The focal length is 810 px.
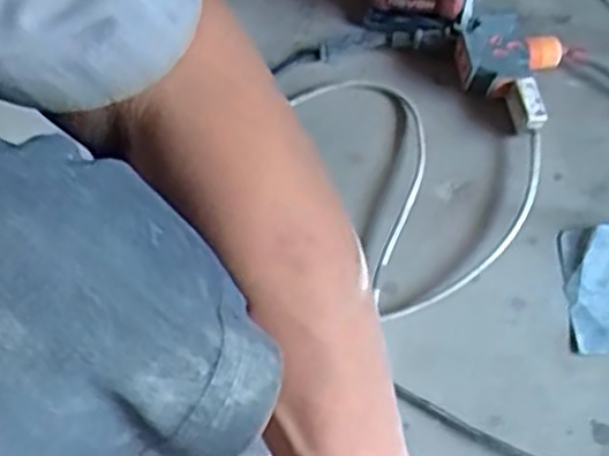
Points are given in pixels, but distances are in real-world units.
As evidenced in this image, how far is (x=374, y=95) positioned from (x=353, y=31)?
0.072 m

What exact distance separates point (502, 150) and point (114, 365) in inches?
23.34

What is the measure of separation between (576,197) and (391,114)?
0.187 metres

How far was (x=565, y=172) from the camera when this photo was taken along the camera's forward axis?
727 millimetres

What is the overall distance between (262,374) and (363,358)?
0.091 metres

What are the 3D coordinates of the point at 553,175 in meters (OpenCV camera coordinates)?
(0.226, -0.048, 0.729)

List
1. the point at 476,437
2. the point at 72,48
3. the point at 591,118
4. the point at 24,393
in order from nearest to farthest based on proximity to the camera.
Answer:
1. the point at 24,393
2. the point at 72,48
3. the point at 476,437
4. the point at 591,118

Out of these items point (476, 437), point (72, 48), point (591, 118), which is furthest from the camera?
point (591, 118)

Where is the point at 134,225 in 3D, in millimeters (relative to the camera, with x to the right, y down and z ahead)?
(-48, -1, 229)

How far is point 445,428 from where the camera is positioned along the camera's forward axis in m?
0.640

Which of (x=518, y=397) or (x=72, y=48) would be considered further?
(x=518, y=397)

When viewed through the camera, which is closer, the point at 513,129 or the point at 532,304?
the point at 532,304

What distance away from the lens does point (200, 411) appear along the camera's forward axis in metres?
0.212

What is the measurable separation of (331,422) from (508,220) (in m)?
0.452

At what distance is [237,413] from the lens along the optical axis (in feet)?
0.707

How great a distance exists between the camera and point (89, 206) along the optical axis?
222 millimetres

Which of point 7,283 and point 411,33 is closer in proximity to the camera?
point 7,283

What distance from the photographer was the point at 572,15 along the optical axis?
2.595ft

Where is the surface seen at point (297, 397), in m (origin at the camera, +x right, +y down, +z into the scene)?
(-0.003, 0.061, 0.293)

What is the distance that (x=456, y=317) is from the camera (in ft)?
2.196

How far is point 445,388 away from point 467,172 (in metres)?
0.199

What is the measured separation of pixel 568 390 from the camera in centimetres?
64.5

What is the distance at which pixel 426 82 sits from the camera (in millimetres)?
774
